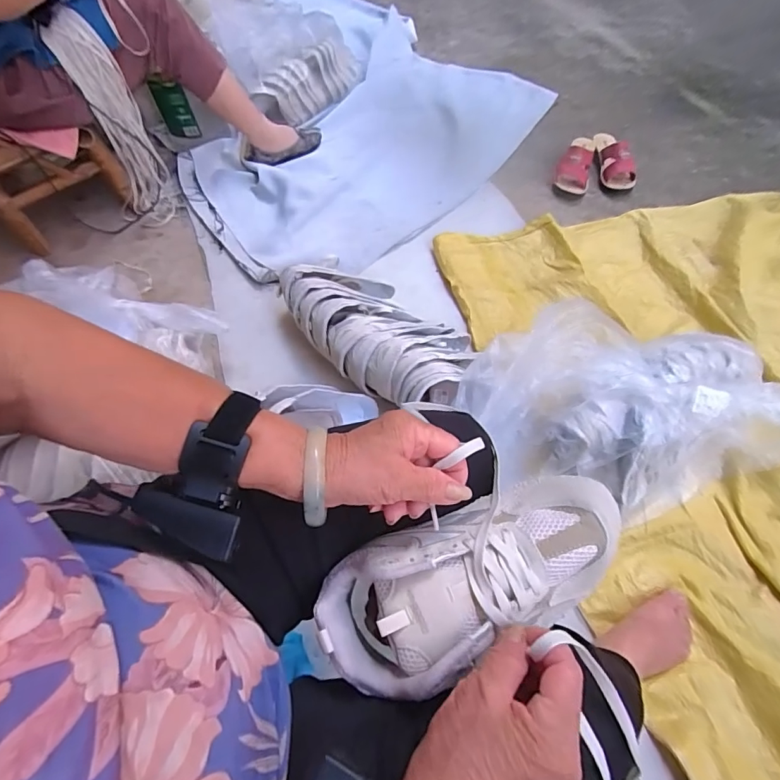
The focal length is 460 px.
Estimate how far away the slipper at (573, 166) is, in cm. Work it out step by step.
Opposite edges: (583, 137), (571, 195)
Physical size across the view ≈ 15.9 cm
Apparent size = √((583 - 571)² + (195 - 137)²) = 59 px
Depth = focal length × physical size / apparent size = 460 × 15.9 / 59 = 124.0 cm
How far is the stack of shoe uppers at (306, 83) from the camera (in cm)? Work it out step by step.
Opposite edges: (263, 112), (352, 54)
Physical size across the view ≈ 30.5 cm
Apparent size = √((352 - 263)² + (112 - 54)²) = 106 px
Depth = focal length × physical size / apparent size = 460 × 30.5 / 106 = 132.4 cm
